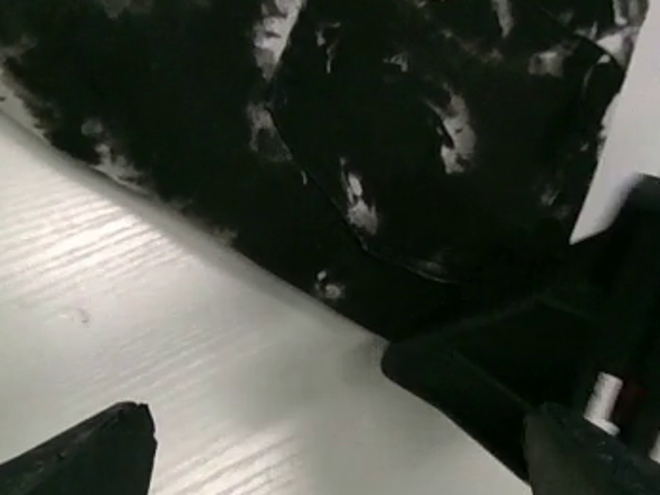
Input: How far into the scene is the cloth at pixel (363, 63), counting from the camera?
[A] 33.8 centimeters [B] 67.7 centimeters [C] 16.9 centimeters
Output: A
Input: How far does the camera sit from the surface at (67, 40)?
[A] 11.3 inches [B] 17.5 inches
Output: A
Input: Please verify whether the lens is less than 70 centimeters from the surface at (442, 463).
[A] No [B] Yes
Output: B
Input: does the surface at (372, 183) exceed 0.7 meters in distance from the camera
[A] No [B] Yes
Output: A
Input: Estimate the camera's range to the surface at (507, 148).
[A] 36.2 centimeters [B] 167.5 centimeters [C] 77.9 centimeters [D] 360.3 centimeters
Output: A
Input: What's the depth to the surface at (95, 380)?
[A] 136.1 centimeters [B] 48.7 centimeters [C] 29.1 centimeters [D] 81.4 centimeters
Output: C
